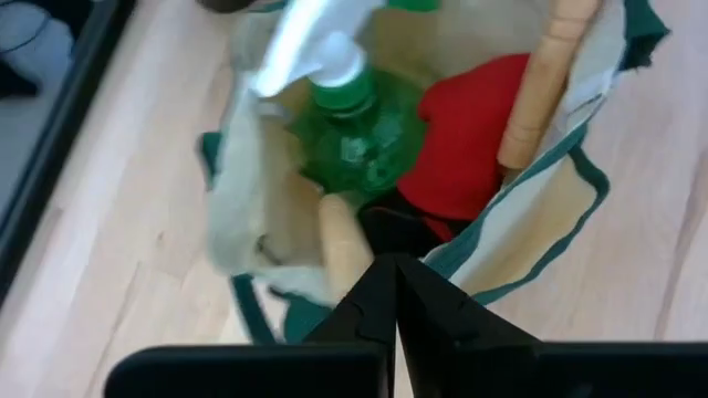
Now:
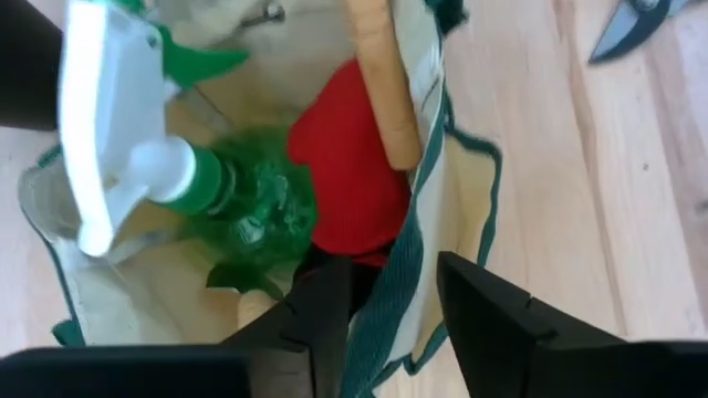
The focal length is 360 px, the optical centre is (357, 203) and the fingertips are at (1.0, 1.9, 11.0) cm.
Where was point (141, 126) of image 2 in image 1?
[346, 18]
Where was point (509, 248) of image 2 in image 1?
[568, 281]
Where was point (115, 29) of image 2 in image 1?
out of view
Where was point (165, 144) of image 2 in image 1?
[350, 42]
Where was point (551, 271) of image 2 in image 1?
[597, 320]
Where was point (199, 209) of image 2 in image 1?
[332, 108]
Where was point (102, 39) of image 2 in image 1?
out of view
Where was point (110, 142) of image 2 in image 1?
[325, 15]
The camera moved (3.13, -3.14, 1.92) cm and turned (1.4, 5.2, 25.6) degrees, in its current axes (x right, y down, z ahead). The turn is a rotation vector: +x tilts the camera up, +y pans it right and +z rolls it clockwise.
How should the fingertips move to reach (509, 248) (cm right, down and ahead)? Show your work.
Same point in image 1: (568, 281)
Lens distortion: small
Corrected for the turn = (568, 281) rotated by (-1.4, -5.2, -25.6) degrees = (541, 198)
Disparity in y = 198 − 248 = -50 px
Pixels from centre = 198 − 203 = -5 px
Depth = (focal length × move down − pixels from centre × move ahead) ÷ disparity = (360 × (-3.14) − (-5) × 1.92) ÷ (-50) = (-1130.4 − (-9.6)) ÷ (-50) = -1120.8 ÷ (-50) = 22.4 cm
Right of the camera = (x − centre x) × depth ÷ focal length = (509 − 357) × 22.4 ÷ 360 = 9.5 cm
Down from the camera = (y − centre y) × depth ÷ focal length = (248 − 203) × 22.4 ÷ 360 = 2.8 cm
Offset = (right, down, depth) − fingertips = (9.5, 2.8, 22.4) − (1.0, 1.9, 11.0) = (8.5, 0.9, 11.4) cm
Is that point where the fingertips would close? no
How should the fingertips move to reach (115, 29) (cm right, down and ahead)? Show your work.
Same point in image 1: out of view, so can't triangulate
Depth by eye ≈ 11.0 cm
Right of the camera = (x − centre x) × depth ÷ focal length = (115 − 357) × 11.0 ÷ 360 = -7.4 cm
Down from the camera = (y − centre y) × depth ÷ focal length = (29 − 203) × 11.0 ÷ 360 = -5.3 cm
Offset = (right, down, depth) − fingertips = (-7.4, -5.3, 11.0) − (1.0, 1.9, 11.0) = (-8.4, -7.2, 0.0) cm
Is that point where the fingertips would close? no
